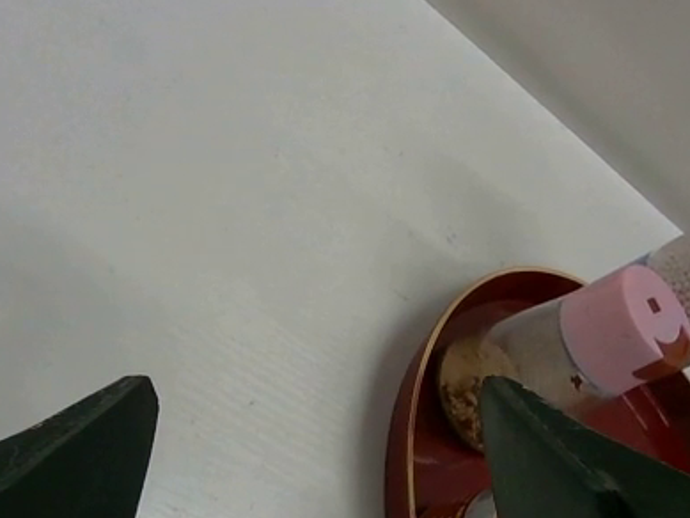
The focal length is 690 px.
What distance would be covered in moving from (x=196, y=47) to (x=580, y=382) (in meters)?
0.248

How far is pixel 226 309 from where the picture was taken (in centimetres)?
29.5

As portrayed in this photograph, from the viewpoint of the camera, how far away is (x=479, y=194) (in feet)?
1.503

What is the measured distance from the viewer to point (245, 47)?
38.5 cm

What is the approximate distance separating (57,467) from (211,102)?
0.899ft

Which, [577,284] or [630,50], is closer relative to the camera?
[577,284]

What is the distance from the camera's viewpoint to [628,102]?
0.589 meters

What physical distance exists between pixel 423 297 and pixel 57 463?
0.290 meters

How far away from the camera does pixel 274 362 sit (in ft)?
0.976

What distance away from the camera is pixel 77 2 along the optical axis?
12.91 inches

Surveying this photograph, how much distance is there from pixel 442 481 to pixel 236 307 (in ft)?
0.412

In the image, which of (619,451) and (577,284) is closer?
(619,451)

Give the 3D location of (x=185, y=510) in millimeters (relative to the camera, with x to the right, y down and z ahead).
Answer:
(-58, 91, 243)

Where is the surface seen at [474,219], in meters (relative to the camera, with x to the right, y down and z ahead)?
(0.081, -0.024, 0.440)

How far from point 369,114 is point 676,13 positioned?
270 millimetres

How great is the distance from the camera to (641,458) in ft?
0.310

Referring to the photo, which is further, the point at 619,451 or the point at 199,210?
the point at 199,210

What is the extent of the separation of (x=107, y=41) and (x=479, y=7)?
0.334 m

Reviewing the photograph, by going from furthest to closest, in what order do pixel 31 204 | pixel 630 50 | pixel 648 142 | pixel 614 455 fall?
pixel 648 142 > pixel 630 50 > pixel 31 204 > pixel 614 455

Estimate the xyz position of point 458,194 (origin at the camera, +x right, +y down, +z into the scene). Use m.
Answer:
(0.072, -0.040, 0.443)

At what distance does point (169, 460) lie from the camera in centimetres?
24.9

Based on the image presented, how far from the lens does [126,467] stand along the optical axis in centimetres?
12.9

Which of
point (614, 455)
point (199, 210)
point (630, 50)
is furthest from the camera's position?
point (630, 50)
